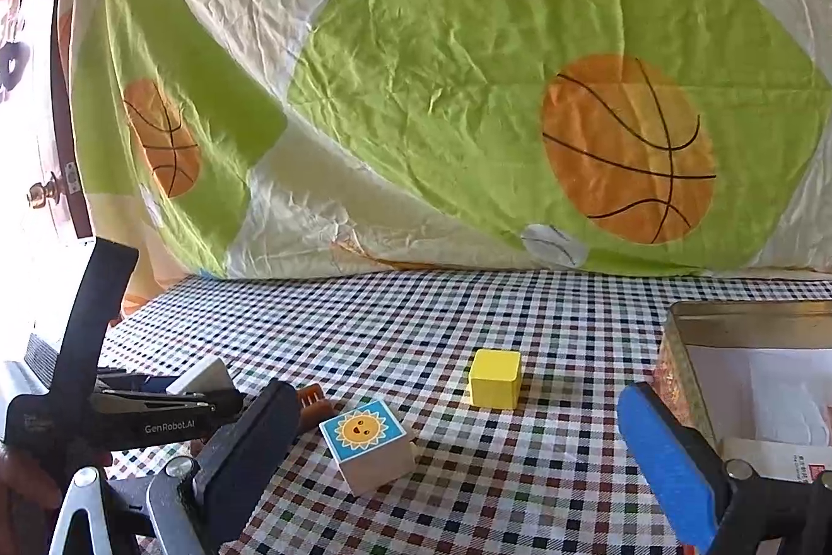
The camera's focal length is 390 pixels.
[request] Does the yellow toy brick at pixel (496, 372) fit in 20 millimeters of space side to side? (Y/N)
[reply] N
